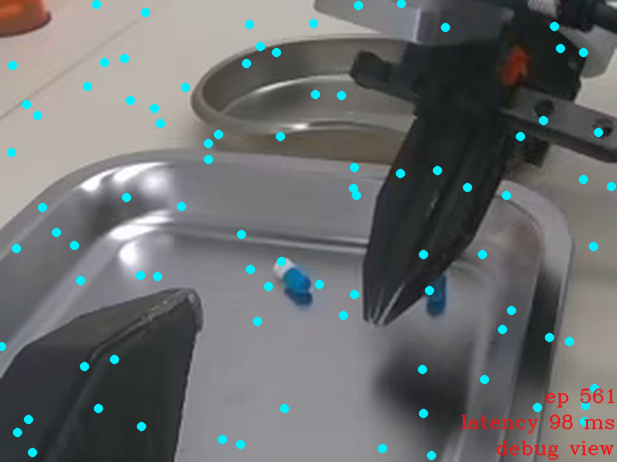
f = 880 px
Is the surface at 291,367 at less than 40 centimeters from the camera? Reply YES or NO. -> YES
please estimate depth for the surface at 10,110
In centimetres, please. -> 49.3 centimeters
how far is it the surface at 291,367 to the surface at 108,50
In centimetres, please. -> 31.8 centimeters
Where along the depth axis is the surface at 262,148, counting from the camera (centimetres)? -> 39.9 centimeters
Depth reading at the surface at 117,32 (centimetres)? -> 57.5 centimeters
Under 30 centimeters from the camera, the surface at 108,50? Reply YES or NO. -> NO
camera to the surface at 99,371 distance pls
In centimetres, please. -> 7.6 centimeters
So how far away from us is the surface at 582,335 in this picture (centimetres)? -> 29.4 centimeters
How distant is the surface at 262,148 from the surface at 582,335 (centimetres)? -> 17.1 centimeters
